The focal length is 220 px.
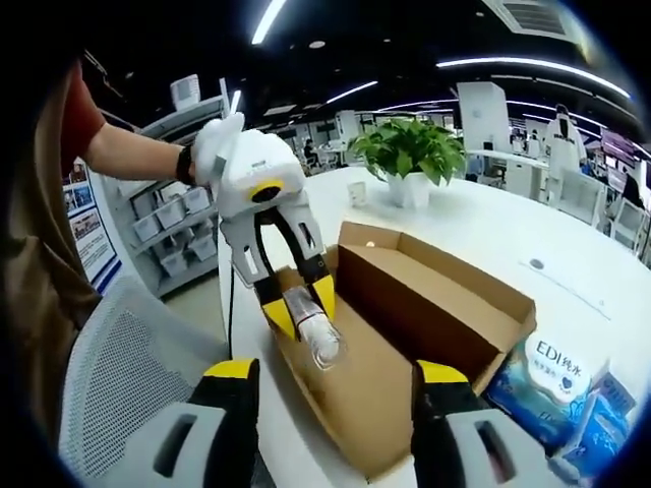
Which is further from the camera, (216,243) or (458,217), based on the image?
(216,243)

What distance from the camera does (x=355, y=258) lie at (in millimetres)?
328

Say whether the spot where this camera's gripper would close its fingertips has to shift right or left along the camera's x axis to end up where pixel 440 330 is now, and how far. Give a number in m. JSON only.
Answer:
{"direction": "right", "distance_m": 0.104}

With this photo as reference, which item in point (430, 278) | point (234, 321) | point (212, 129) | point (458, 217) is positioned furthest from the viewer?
point (458, 217)

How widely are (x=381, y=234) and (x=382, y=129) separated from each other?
0.347 metres

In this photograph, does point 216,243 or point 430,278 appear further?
point 216,243

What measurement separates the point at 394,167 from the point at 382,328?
49.4 cm

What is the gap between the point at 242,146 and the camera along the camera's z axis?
0.126 meters

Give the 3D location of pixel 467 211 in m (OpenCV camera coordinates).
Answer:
(0.438, -0.168, 0.599)

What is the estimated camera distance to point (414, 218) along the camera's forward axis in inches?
24.03

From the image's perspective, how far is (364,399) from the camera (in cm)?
21.2

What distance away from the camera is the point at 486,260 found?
1.241ft

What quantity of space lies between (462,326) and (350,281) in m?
0.213

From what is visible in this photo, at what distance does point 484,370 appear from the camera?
0.143 meters

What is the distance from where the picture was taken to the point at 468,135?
12.570ft

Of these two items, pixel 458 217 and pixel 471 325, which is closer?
pixel 471 325

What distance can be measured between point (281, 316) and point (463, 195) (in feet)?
2.836

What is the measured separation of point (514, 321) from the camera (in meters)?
0.213

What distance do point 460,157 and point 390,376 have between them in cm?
62.8

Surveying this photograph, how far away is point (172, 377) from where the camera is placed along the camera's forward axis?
19.3 cm

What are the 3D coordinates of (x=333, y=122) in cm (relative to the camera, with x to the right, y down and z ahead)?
(-4.4, -425.0, 551.2)

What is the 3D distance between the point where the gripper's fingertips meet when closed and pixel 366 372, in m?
0.145

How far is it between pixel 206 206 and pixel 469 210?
91.18 inches

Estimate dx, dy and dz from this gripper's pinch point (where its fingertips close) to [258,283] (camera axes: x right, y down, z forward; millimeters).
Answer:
(-79, -37, 57)

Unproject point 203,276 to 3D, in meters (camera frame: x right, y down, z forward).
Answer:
(-1.557, 0.160, 2.225)

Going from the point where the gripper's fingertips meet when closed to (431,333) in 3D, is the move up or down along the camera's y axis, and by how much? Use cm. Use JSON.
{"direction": "down", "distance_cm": 2.6}

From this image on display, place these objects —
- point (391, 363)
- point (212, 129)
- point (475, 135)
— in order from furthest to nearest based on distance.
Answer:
point (475, 135), point (391, 363), point (212, 129)
